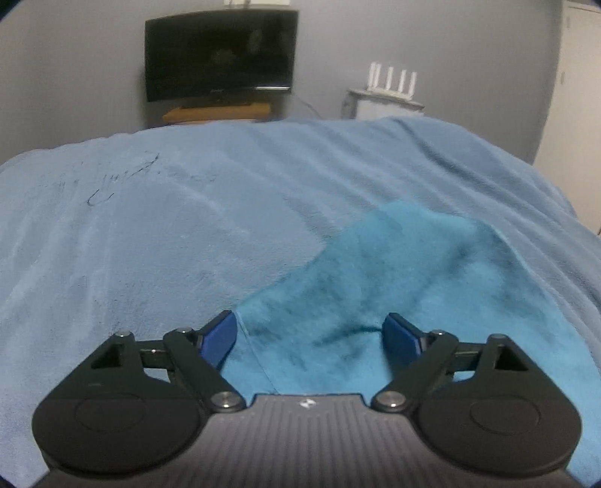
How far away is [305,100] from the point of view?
136.6 cm

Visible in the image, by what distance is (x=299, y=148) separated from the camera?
1.644 feet

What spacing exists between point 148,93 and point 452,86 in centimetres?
174.8

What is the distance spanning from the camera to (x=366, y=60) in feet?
4.08

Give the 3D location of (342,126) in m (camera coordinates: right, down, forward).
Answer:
(0.084, -0.314, 0.641)

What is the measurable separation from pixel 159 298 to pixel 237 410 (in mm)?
190

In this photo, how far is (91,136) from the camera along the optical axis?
4.151 ft

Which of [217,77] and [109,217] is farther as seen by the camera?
[217,77]

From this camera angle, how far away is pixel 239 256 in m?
0.26

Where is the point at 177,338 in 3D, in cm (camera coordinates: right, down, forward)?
(-4.9, 3.2, 9.3)

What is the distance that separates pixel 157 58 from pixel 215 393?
159.0 cm

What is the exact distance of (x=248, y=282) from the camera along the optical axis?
0.23 m

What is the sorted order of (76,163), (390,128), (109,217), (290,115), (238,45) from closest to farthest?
(109,217), (76,163), (390,128), (238,45), (290,115)

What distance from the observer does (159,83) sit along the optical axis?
1.10m

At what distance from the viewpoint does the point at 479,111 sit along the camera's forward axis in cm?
140.9

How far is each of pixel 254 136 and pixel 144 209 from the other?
12.06 inches

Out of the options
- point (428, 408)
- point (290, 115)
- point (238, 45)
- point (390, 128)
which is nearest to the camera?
point (428, 408)

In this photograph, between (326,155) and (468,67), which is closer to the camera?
(326,155)

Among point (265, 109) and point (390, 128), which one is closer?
point (390, 128)

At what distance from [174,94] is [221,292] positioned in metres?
1.42

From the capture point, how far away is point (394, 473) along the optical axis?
38 millimetres

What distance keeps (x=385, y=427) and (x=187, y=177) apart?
41.2 centimetres

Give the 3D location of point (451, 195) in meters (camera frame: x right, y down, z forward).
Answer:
(0.251, -0.101, 0.437)
